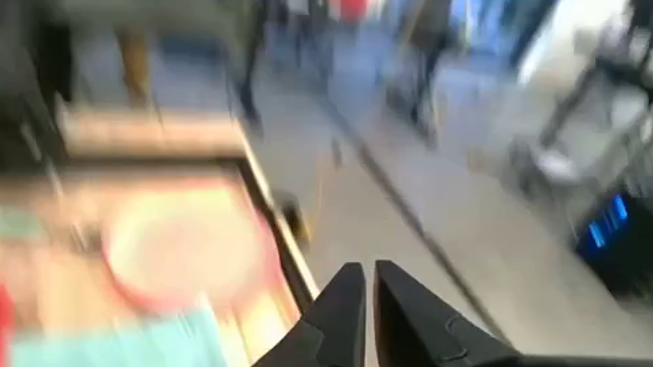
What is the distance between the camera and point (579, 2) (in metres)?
4.340

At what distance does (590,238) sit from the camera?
263.0 cm

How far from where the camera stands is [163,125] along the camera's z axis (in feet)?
2.952

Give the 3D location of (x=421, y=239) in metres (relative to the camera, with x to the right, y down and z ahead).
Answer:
(0.512, 0.306, 2.349)

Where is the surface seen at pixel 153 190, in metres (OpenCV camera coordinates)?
(-0.296, 0.012, 0.745)

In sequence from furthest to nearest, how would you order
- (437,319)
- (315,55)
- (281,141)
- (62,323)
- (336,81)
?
1. (315,55)
2. (336,81)
3. (281,141)
4. (62,323)
5. (437,319)

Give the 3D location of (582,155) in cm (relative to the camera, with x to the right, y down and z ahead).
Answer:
(205.8, -22.5, 351.3)

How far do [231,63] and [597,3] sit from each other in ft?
11.379

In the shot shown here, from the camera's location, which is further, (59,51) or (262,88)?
(262,88)

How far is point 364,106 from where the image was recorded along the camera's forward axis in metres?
3.609

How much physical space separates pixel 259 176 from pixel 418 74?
9.968 ft

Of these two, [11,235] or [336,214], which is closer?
[11,235]

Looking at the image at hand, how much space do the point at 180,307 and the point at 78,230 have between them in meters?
0.199

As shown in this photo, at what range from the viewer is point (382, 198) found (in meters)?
2.571

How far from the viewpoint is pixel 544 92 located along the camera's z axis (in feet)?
16.186

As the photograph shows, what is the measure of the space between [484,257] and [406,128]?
142.1cm

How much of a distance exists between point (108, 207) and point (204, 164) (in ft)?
0.662

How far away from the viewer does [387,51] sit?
13.867 ft

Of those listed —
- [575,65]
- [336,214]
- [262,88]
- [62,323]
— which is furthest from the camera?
[575,65]

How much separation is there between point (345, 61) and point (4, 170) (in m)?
3.855

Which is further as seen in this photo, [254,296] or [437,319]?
[254,296]

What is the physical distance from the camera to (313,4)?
2487mm

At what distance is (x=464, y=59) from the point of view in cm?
489.4
